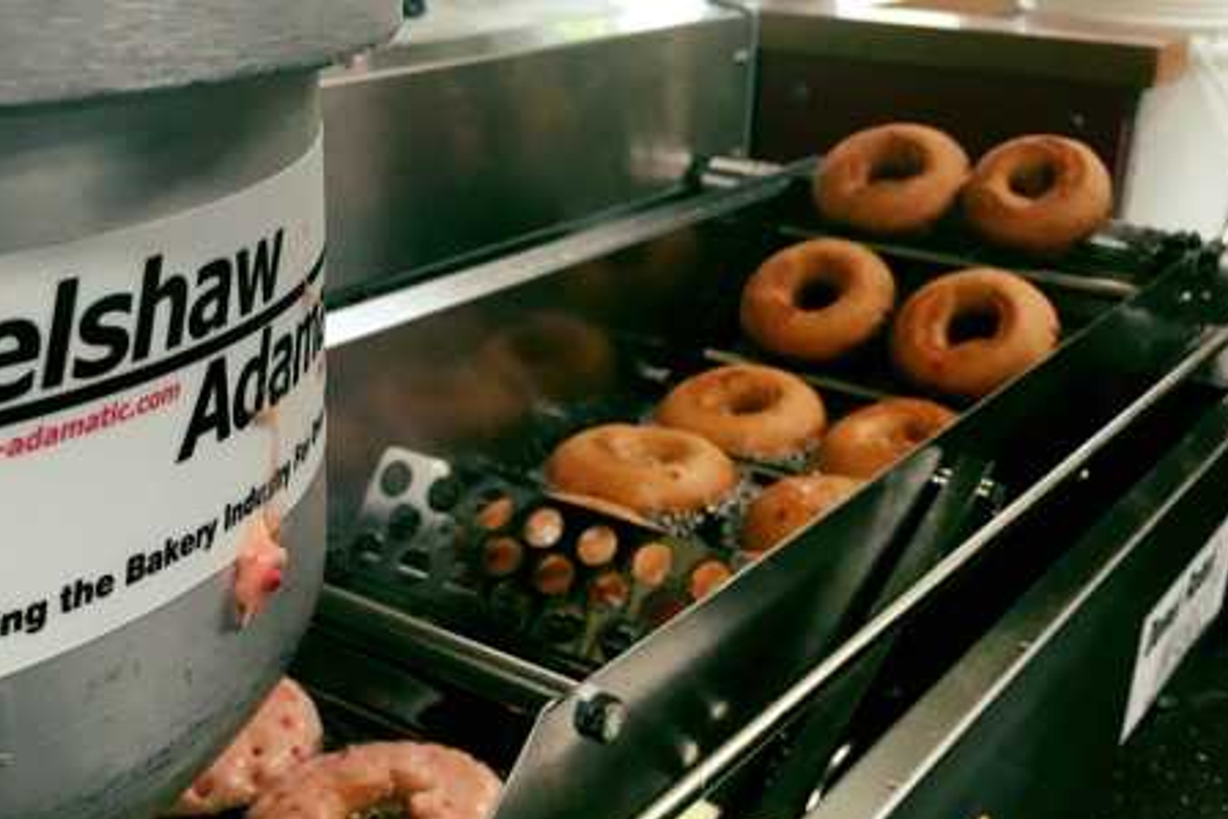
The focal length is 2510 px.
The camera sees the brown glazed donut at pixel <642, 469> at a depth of 106 cm.
